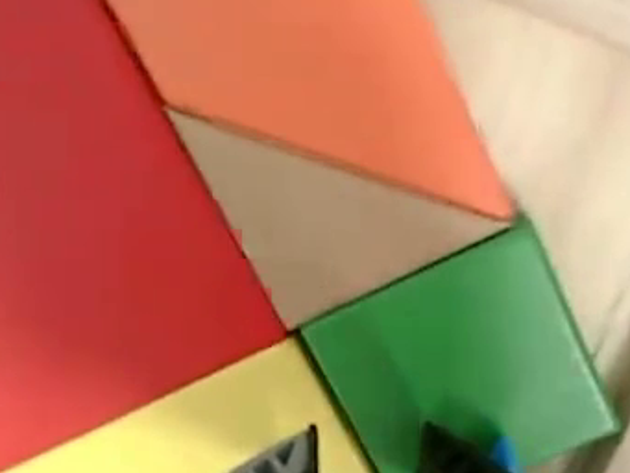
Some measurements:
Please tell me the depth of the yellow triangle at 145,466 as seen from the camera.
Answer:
About 117 mm from the camera.
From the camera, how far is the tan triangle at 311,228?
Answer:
102 mm or so.
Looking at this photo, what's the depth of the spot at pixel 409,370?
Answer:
I'd say 107 mm.
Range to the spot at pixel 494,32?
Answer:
The camera is 92 mm from the spot at pixel 494,32.
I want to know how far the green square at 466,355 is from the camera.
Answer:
106 mm.
